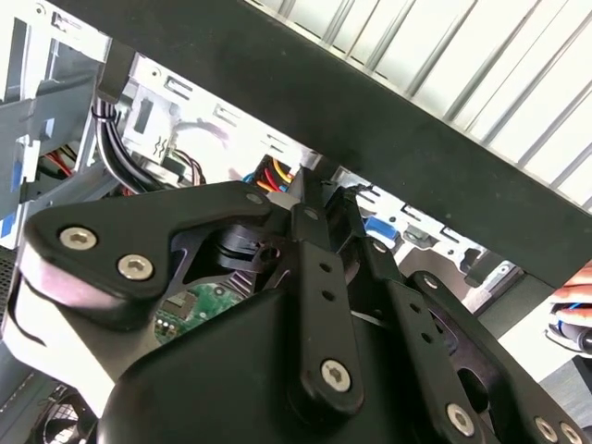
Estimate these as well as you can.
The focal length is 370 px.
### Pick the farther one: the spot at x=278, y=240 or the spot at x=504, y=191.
spot at x=504, y=191

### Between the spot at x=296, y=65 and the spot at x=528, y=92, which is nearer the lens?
spot at x=296, y=65

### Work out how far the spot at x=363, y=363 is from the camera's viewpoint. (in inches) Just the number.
3.1

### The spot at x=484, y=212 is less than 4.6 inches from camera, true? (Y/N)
N

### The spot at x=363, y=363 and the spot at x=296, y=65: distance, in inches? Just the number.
4.2

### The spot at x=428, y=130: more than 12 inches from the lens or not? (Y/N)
N

